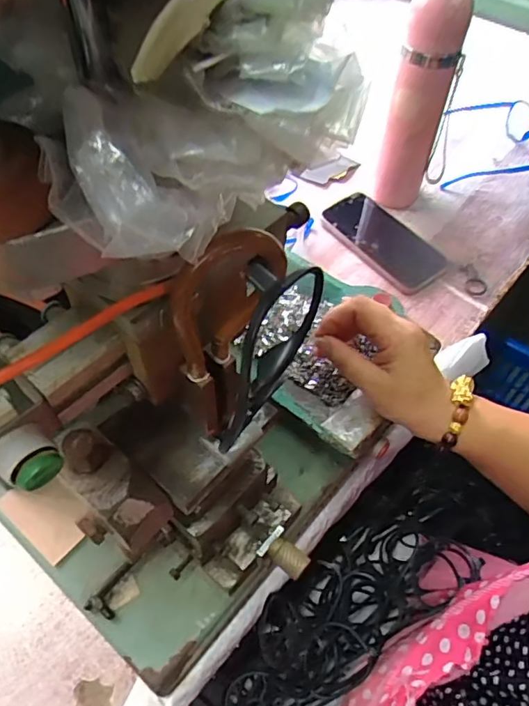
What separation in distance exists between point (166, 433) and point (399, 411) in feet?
0.65

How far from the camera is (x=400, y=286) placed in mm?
613

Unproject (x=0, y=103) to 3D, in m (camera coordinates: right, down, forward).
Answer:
(-0.088, -0.083, 0.179)

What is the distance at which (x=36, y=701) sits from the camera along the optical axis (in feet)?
1.22

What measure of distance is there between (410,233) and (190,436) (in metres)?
0.47

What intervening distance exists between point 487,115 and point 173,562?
743 mm

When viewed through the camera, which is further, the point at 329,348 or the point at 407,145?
the point at 407,145

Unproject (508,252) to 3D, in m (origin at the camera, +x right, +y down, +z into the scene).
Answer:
(0.302, -0.123, 0.649)

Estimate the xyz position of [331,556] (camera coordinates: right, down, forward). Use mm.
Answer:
(76, 230, 584)

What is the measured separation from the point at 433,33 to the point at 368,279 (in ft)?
0.83

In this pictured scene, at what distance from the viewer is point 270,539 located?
14.29 inches

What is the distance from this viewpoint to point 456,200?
2.332ft

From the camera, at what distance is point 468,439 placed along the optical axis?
1.324 ft

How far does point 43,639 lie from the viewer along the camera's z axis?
0.40m

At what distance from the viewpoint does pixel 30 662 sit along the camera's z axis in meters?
0.39

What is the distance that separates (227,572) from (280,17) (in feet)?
1.13

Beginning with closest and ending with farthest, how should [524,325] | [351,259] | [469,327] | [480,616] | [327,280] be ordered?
[480,616]
[327,280]
[469,327]
[351,259]
[524,325]

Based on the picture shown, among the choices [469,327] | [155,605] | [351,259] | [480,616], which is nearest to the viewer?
[480,616]

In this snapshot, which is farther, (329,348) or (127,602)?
(329,348)

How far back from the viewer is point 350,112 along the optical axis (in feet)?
0.47

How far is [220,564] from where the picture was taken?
1.222 ft

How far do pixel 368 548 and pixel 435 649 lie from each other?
0.29 metres

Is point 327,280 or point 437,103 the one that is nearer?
point 327,280
